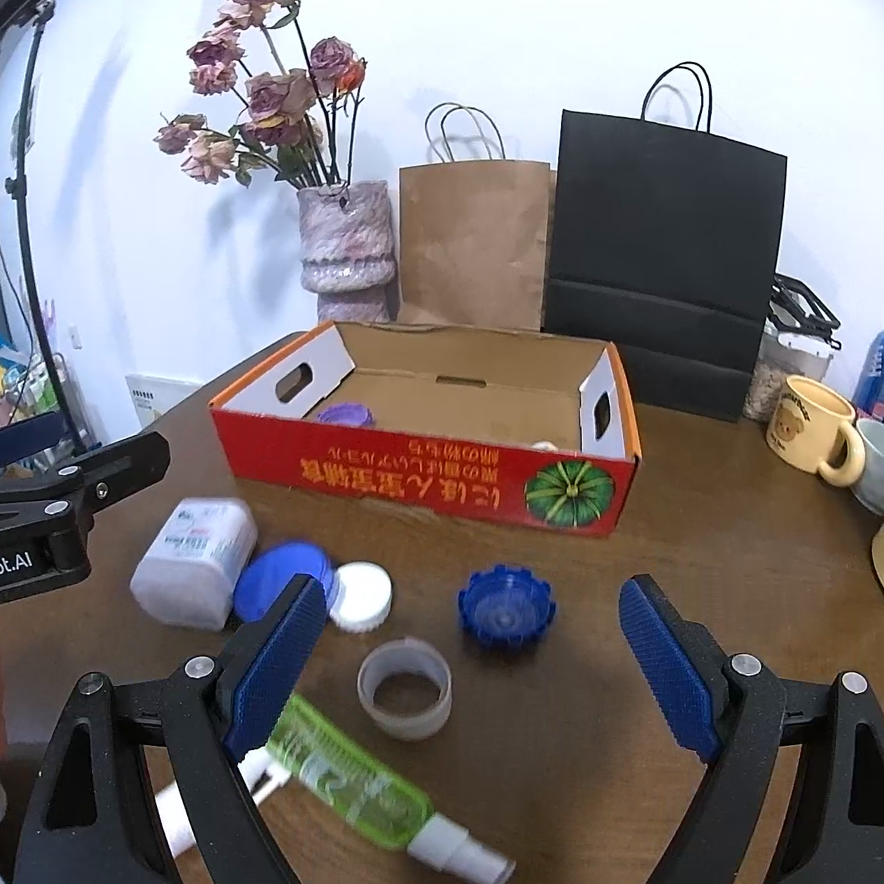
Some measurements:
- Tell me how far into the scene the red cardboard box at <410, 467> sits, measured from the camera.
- It's roughly 28.4 cm from the lens.
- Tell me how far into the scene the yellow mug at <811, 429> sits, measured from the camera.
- It's roughly 33.8 cm from the lens.
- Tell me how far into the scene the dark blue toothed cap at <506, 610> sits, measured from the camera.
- It's roughly 22.6 cm from the lens.
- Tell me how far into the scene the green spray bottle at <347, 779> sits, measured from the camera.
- It's roughly 13.0 cm from the lens.
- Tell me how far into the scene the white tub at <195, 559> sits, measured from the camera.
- It's roughly 20.3 cm from the lens.
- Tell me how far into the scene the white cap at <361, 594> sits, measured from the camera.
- It's roughly 22.7 cm from the lens.
